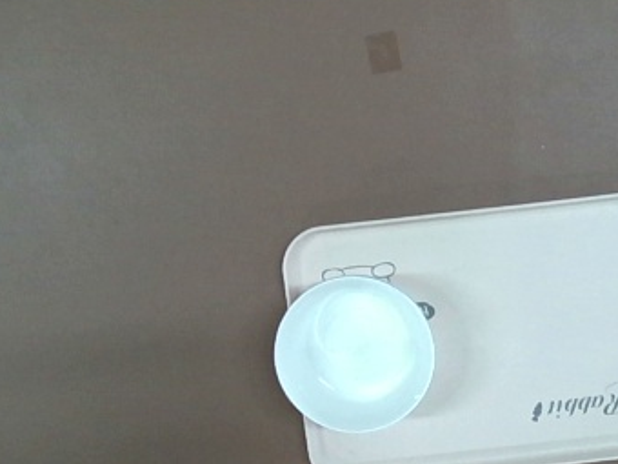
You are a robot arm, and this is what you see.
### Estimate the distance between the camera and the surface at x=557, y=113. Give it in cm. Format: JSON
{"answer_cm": 54.5}

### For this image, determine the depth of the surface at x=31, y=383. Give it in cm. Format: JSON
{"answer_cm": 61.4}

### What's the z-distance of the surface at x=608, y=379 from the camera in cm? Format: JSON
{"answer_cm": 54.7}

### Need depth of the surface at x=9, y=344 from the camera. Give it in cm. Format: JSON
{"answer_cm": 61.4}

